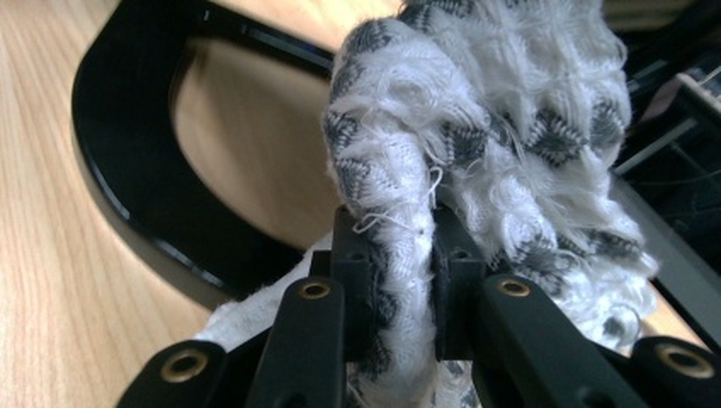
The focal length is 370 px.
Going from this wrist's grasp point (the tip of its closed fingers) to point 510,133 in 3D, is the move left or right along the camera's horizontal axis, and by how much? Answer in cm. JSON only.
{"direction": "right", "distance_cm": 3.0}

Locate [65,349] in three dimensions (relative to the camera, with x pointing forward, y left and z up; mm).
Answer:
(118, 95, -47)

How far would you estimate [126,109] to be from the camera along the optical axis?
179 mm

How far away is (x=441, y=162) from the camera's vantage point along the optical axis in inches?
3.58

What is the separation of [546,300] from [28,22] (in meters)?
0.262

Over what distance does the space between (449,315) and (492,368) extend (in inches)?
0.51

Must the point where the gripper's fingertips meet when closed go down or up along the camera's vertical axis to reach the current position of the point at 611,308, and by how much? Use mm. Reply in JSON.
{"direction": "down", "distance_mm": 24}

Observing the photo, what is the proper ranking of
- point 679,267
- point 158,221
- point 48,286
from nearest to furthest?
point 48,286 < point 158,221 < point 679,267

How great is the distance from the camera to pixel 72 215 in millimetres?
143

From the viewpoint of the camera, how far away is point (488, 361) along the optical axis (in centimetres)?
6.8

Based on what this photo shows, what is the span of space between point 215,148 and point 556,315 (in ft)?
0.594

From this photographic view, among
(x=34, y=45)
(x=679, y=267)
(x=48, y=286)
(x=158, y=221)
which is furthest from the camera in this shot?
(x=679, y=267)

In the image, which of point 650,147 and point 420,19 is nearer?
point 420,19

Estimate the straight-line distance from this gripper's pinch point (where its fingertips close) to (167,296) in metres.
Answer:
0.093

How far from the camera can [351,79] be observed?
0.087 meters

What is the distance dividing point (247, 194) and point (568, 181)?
146 millimetres

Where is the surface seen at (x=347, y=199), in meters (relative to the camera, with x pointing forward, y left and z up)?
(0.088, 0.003, 0.001)

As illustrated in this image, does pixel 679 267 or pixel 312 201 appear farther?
pixel 679 267

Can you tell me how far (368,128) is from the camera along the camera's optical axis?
3.37 inches

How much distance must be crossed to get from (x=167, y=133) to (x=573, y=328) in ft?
0.619

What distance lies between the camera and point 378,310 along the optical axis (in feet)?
0.262

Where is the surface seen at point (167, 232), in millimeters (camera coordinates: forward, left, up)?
(151, 79, -12)

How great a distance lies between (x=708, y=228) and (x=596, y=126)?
1649 millimetres

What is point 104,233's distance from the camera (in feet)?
0.476

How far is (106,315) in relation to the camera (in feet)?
0.423

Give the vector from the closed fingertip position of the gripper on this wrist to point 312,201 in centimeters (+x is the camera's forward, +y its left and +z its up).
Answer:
(9.5, 3.6, 0.8)

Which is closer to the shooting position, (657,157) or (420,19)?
(420,19)
